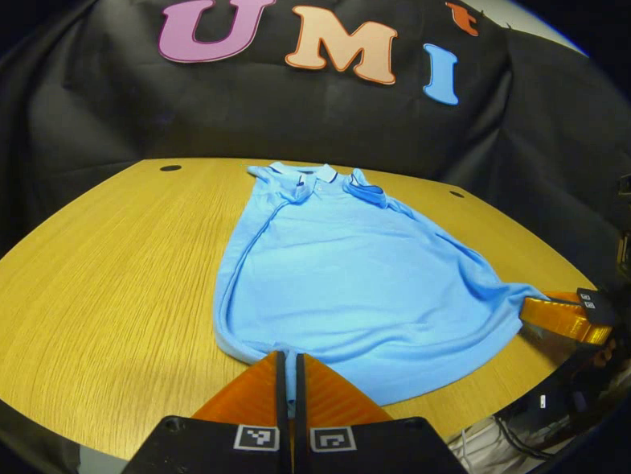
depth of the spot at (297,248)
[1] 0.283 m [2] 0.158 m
1
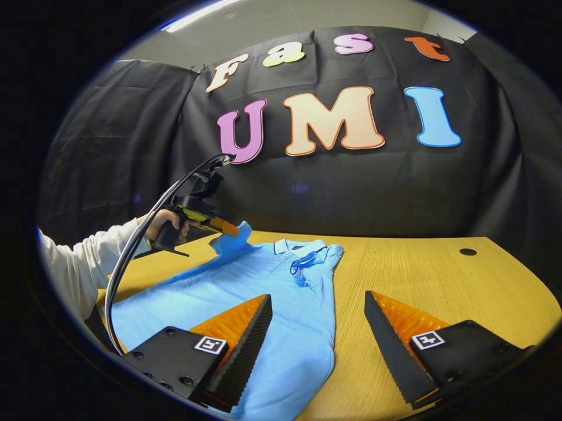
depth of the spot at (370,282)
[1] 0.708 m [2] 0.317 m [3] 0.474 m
2
